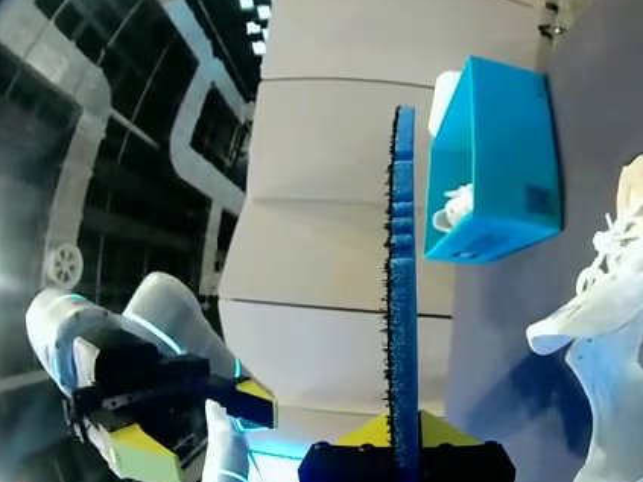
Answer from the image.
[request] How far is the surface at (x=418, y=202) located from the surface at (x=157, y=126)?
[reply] approx 4.11m
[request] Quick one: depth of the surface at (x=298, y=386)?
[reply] Roughly 1.90m.
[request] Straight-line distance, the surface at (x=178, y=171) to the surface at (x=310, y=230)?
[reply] ~3.89m
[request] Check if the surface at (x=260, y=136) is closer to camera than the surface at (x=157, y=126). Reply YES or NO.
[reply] YES
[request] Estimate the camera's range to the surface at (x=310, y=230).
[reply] The camera is 1.92m from the surface at (x=310, y=230).
